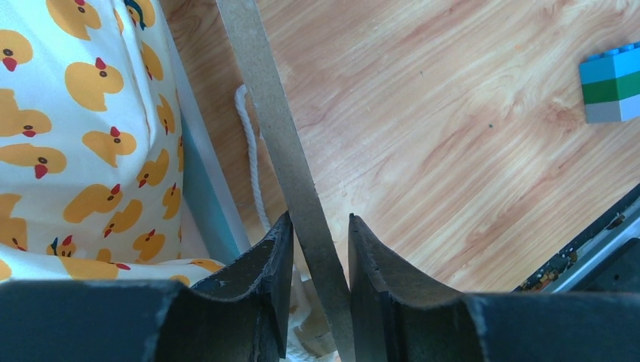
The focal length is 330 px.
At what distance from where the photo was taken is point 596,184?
0.323m

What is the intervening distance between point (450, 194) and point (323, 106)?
0.458 feet

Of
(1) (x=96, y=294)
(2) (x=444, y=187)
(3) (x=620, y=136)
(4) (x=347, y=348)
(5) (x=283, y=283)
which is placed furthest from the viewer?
(3) (x=620, y=136)

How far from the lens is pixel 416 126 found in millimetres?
282

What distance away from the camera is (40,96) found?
96 mm

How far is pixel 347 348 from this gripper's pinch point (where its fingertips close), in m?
0.053

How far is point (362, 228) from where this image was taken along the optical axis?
0.122 m

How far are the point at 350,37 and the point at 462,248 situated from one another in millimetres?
214

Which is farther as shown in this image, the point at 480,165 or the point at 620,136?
the point at 620,136

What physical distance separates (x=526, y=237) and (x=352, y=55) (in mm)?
240

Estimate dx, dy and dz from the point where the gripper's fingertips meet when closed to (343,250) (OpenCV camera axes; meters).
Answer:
(0.016, 0.040, 0.134)

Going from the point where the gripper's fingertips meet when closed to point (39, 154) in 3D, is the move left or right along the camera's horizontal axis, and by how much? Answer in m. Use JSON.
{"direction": "left", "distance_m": 0.085}

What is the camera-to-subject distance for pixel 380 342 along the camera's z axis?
0.219 ft

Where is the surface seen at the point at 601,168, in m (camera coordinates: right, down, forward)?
(0.274, -0.015, 0.322)

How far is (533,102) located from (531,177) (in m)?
0.071

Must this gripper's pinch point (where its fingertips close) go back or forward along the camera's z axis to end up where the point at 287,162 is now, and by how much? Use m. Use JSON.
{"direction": "back", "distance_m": 0.033}

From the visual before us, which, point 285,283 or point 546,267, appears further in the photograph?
point 546,267

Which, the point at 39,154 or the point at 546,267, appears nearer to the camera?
the point at 39,154

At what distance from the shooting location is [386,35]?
0.268 metres

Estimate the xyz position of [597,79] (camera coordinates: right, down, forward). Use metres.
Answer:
(0.244, -0.094, 0.290)

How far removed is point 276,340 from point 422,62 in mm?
258

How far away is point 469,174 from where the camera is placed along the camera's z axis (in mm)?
297

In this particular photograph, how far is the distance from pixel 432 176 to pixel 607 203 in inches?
7.78

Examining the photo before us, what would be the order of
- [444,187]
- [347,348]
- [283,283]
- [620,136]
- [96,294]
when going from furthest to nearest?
1. [620,136]
2. [444,187]
3. [347,348]
4. [283,283]
5. [96,294]

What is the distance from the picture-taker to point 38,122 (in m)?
0.096

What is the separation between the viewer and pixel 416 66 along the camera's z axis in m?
0.276

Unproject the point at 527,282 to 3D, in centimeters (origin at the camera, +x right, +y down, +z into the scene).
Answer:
(21.3, 10.4, 34.1)
